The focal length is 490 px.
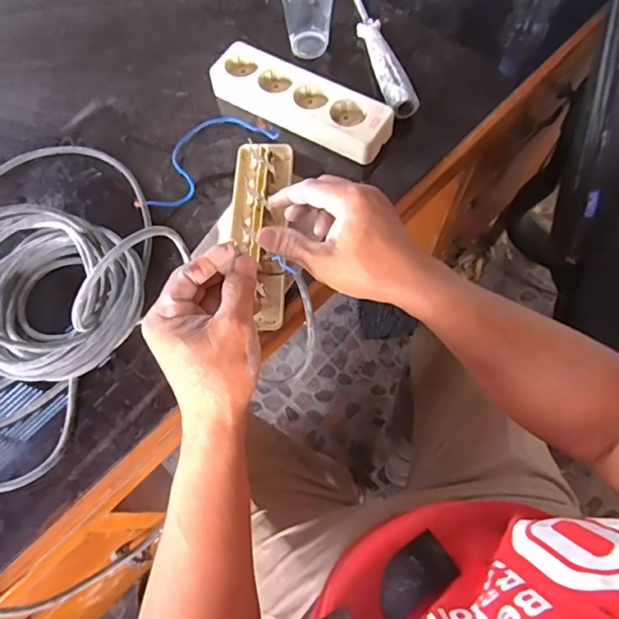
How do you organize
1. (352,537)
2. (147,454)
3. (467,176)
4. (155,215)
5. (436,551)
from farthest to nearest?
(467,176)
(352,537)
(155,215)
(147,454)
(436,551)

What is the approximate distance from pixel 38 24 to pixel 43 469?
56.4 centimetres

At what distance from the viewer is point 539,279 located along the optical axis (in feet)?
4.260

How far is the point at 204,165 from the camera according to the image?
52.4 cm

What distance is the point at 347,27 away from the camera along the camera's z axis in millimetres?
587

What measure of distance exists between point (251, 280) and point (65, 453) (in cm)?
22.1

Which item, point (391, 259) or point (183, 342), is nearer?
point (183, 342)

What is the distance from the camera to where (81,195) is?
51.5 cm

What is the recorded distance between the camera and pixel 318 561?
1.799ft

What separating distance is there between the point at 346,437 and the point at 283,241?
82.5 cm

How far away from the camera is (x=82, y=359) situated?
0.410m

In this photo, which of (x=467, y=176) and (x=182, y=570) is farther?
(x=467, y=176)

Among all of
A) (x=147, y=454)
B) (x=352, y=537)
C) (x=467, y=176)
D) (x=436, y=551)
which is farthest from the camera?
(x=467, y=176)

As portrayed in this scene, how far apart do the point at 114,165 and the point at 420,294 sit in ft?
1.171

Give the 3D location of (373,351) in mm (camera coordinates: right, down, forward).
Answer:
(161, 109, 1257)

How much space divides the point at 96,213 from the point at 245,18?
0.312 meters

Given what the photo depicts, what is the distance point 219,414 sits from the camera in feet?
1.071

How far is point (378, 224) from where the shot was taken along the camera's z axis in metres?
0.388

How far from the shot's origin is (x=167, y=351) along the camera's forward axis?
337 mm

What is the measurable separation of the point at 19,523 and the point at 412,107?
53.3 centimetres

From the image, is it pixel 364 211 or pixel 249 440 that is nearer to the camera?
pixel 364 211

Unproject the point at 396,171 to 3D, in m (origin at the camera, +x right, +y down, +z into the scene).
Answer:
(0.090, -0.143, 0.518)

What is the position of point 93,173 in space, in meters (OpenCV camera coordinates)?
(-0.232, -0.145, 0.525)
